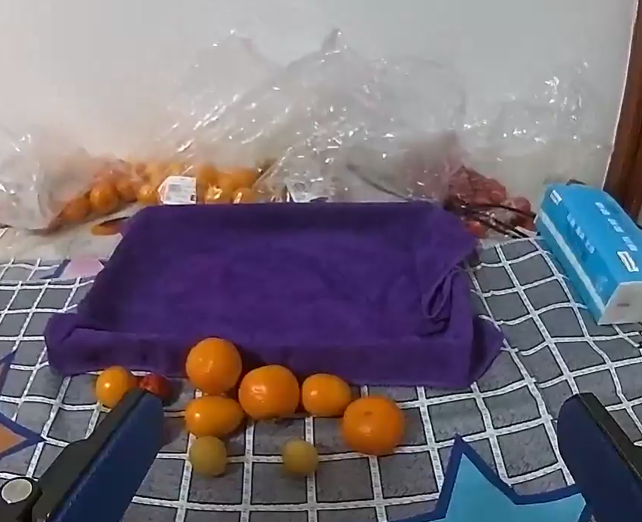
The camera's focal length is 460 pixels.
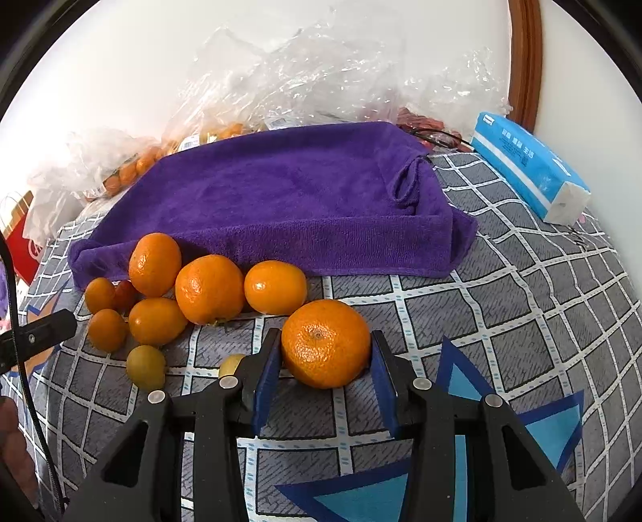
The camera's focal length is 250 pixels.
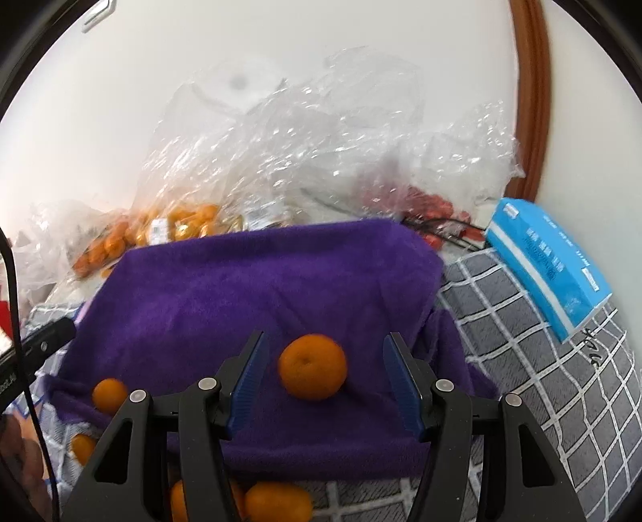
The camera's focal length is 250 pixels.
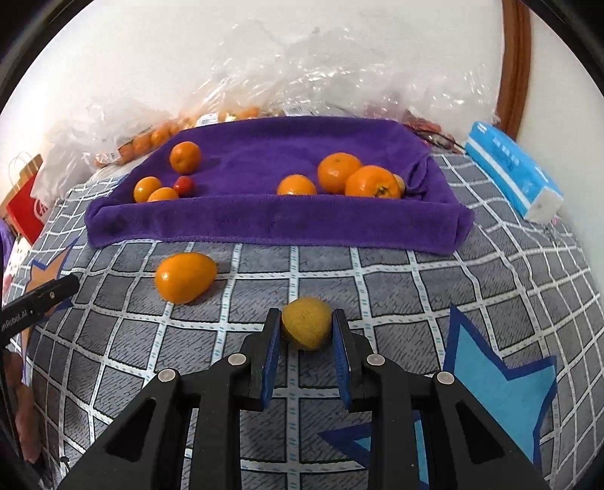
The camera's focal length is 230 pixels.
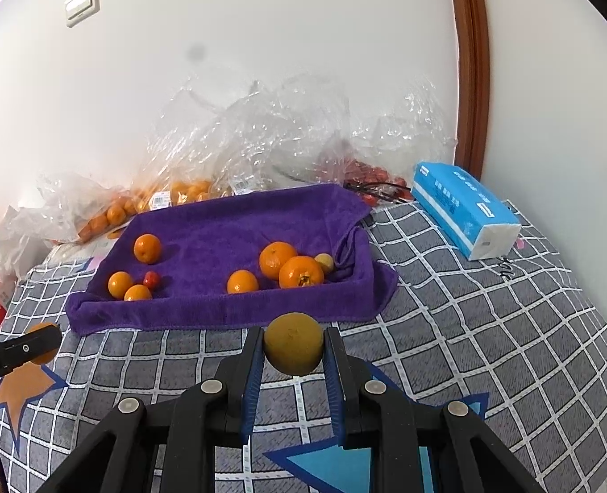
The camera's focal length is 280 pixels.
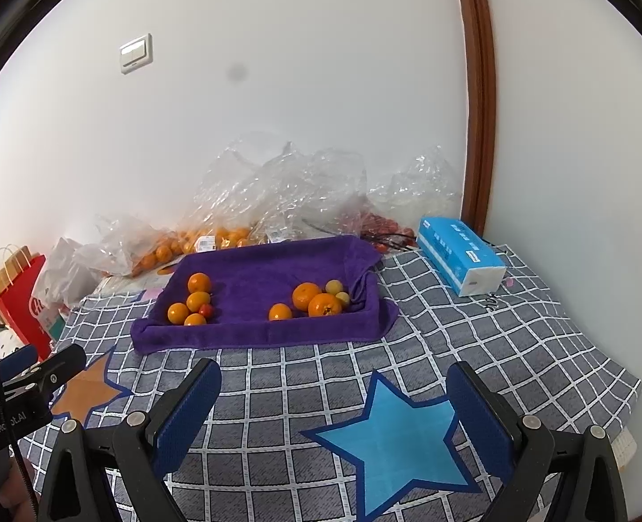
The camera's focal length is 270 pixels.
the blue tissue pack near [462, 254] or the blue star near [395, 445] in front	the blue star
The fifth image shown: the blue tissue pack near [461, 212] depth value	286 mm
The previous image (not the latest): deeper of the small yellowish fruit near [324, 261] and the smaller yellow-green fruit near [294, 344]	the small yellowish fruit
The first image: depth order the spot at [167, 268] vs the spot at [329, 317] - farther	the spot at [167, 268]
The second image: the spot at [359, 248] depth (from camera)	142 mm
